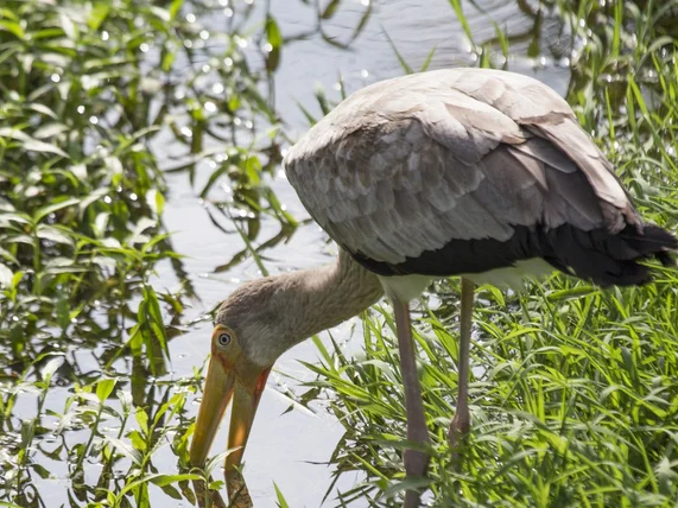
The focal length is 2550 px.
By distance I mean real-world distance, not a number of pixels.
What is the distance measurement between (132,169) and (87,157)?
0.40 m

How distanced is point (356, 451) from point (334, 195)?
1.53 m

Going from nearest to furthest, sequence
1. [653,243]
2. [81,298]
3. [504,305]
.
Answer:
[653,243] < [504,305] < [81,298]

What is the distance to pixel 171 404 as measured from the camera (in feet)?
28.2

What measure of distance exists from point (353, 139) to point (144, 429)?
1352mm

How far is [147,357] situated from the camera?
32.8 feet

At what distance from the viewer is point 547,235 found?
647 cm

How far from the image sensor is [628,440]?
6.98 m

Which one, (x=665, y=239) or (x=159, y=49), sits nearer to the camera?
(x=665, y=239)

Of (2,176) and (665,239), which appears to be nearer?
(665,239)

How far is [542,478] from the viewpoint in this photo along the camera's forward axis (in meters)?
6.54

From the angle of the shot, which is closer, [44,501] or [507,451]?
[507,451]

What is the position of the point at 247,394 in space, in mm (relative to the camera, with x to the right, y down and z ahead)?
(-318, 490, 8867)

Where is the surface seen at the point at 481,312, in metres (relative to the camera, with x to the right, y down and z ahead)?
(0.54, 0.22, 9.60)

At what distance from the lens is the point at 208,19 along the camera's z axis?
49.4 ft

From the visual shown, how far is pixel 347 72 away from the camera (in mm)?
13969

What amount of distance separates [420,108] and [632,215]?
1.07 meters

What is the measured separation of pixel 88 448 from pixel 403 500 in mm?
1183

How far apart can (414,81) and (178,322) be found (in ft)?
10.1

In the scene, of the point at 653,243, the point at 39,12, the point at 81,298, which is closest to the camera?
the point at 653,243

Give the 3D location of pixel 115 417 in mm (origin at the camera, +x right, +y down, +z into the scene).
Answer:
(-754, 552, 8602)

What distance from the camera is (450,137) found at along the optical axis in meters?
6.92

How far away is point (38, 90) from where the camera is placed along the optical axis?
12071 millimetres
